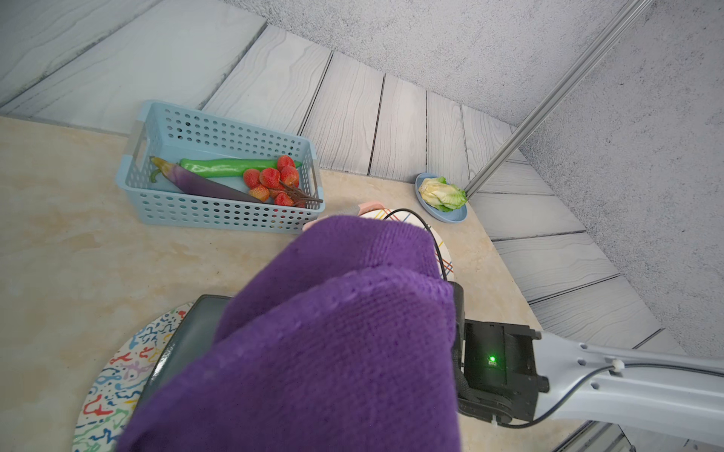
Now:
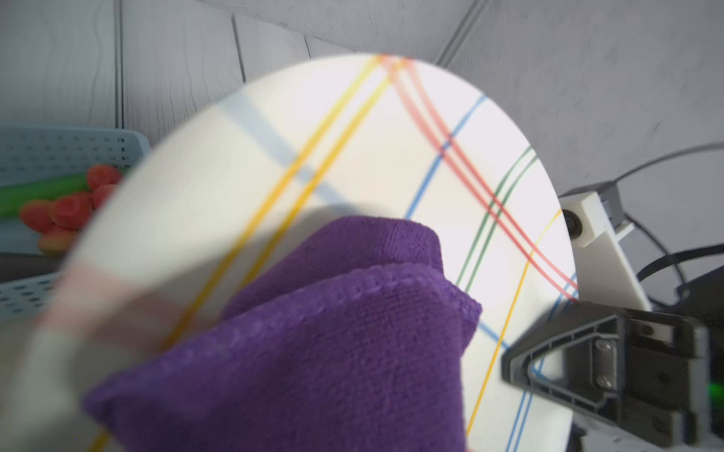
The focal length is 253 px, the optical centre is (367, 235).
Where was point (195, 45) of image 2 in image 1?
[356, 91]
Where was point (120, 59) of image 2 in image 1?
[315, 95]
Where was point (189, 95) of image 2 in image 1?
[342, 121]
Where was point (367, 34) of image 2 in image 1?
[473, 93]
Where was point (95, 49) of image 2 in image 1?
[306, 89]
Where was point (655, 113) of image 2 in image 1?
out of view
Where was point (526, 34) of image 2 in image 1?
[625, 100]
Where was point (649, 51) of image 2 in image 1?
out of view
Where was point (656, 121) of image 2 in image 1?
out of view
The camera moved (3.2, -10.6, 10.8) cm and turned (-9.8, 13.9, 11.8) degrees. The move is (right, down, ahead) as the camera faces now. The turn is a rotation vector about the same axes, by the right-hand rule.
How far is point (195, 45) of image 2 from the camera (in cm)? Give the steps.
In image 1: (356, 91)
Lens distortion: small, but non-square pixels can throw off triangulation
Depth by eye ≈ 38.7 cm
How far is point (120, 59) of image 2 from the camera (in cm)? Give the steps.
In image 1: (315, 95)
Lens distortion: small, but non-square pixels can throw off triangulation
Depth by eye ≈ 33.8 cm
